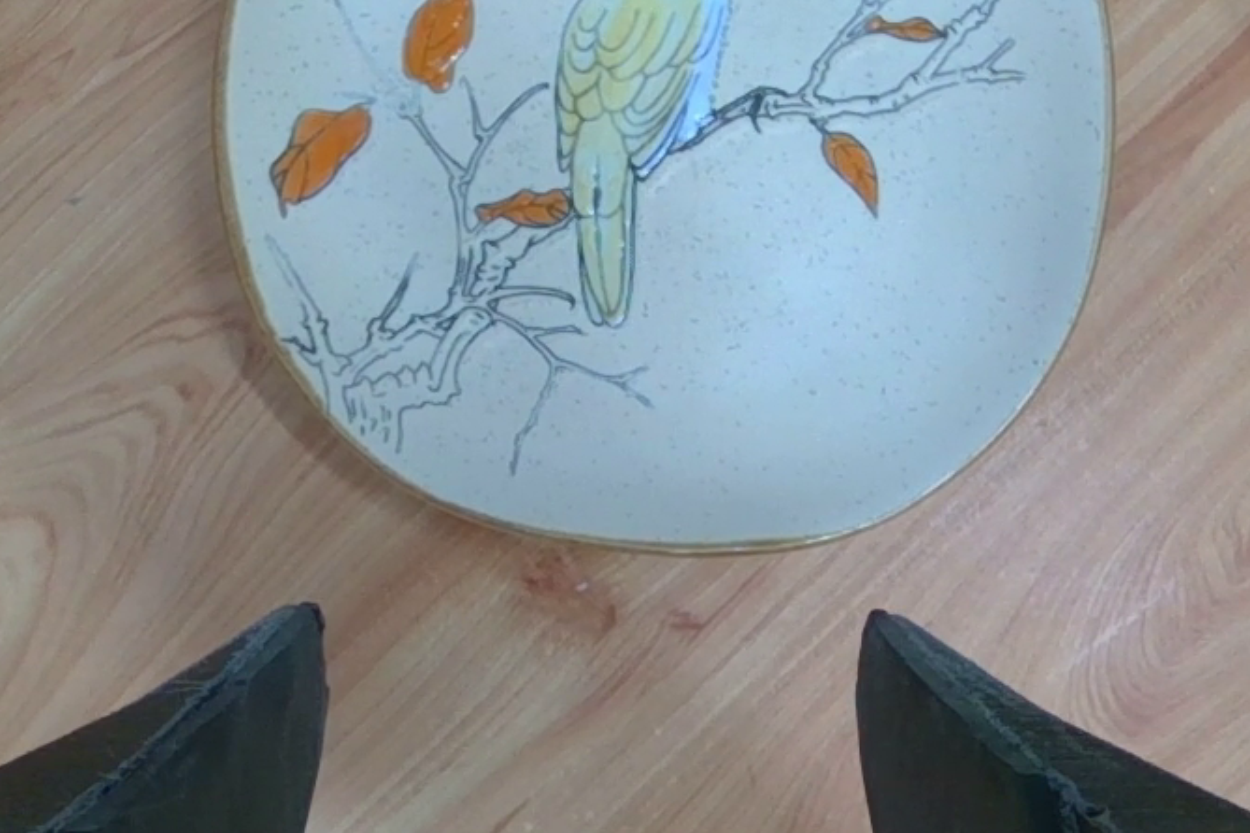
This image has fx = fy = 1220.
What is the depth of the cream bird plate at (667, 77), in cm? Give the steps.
Physical span ≈ 19.4 cm
Edge pixels: (225, 181), (1105, 181)
Apparent span = 1105 − 225 = 880 px
Distance from the camera = focal length × physical span / apparent span = 1220 × 19.4 / 880 = 26.9 cm
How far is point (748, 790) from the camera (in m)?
0.296
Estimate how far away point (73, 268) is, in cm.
27.9
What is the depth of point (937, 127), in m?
0.285
